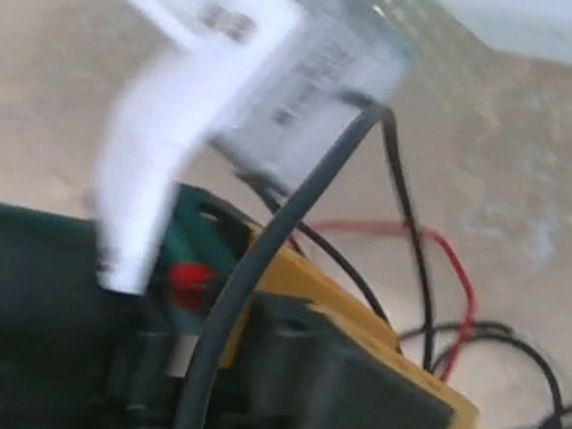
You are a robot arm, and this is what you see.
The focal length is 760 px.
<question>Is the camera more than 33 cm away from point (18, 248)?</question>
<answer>nope</answer>
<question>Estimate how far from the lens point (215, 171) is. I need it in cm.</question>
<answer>43.0 cm</answer>
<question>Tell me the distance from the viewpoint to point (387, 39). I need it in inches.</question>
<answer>6.0 in</answer>
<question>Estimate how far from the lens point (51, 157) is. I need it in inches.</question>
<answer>19.1 in</answer>
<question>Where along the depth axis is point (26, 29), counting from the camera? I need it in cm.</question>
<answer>55.0 cm</answer>
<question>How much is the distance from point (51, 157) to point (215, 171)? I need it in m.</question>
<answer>0.127 m</answer>
